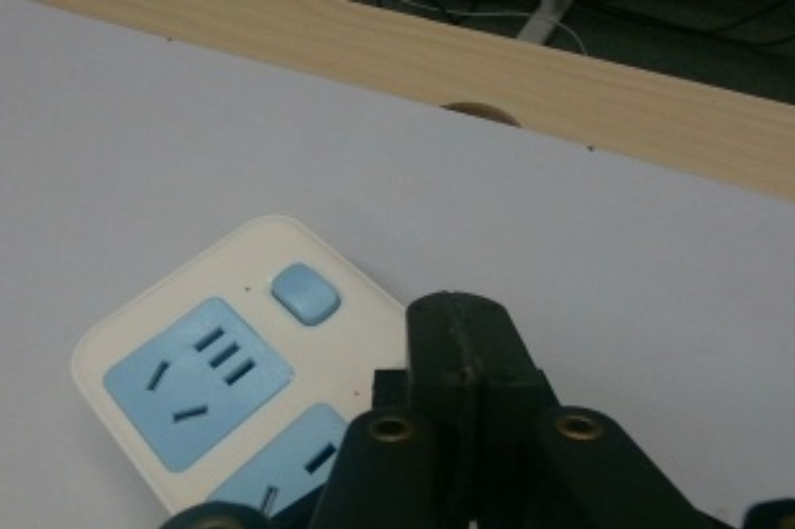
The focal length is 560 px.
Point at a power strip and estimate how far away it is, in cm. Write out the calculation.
Position in the image: (224, 368)
Endpoints: (132, 456), (375, 288)
Span in the image = sqrt((375 - 132)**2 + (456 - 288)**2) = 295 px
True span ~ 6.8 cm
Depth = focal length * true span / span in the image = 560 * 6.8 / 295 = 12.9 cm
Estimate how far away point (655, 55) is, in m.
1.236
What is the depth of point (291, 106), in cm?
23.6
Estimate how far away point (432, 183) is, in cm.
20.9
